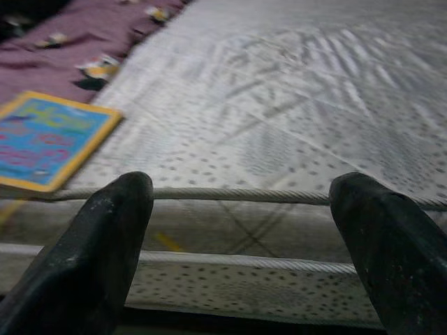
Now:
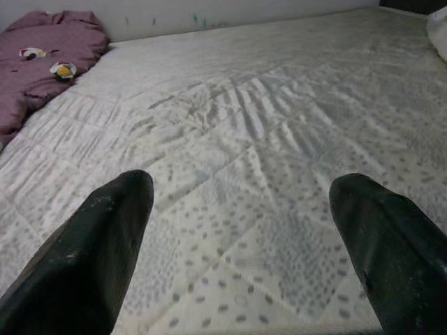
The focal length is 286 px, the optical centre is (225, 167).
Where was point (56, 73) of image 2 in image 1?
[151, 15]
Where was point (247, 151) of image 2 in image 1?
[343, 83]
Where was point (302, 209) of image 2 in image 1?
[401, 127]
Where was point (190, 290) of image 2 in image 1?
[303, 167]
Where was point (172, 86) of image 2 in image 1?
[260, 32]
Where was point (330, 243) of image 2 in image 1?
[428, 151]
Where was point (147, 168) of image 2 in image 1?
[248, 89]
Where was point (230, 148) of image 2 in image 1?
[326, 80]
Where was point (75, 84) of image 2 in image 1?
[166, 27]
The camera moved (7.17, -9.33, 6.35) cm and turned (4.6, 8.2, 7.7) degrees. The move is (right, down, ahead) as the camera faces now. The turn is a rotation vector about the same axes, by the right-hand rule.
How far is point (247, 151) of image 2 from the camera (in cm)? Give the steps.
In image 1: (343, 83)
Lens distortion: small
Without the rotation = (343, 83) rotated by (-4.6, -8.2, -7.7) degrees = (286, 99)
Shift in y = 99 − 151 = -52 px
Pixels from centre = 99 − 167 = -68 px
Depth = (focal length × move down − pixels from centre × move ahead) / shift = (286 × (-9.33) − (-68) × 6.35) / (-52) = (-2668.38 − (-431.8)) / (-52) = -2236.58 / (-52) = 43.0 cm
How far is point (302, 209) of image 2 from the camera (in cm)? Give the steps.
In image 1: (401, 127)
Lens distortion: small
Without the rotation = (401, 127) rotated by (-4.6, -8.2, -7.7) degrees = (343, 133)
Shift in y = 133 − 209 = -76 px
Pixels from centre = 133 − 167 = -34 px
Depth = (focal length × move down − pixels from centre × move ahead) / shift = (286 × (-9.33) − (-34) × 6.35) / (-76) = (-2668.38 − (-215.9)) / (-76) = -2452.48 / (-76) = 32.3 cm
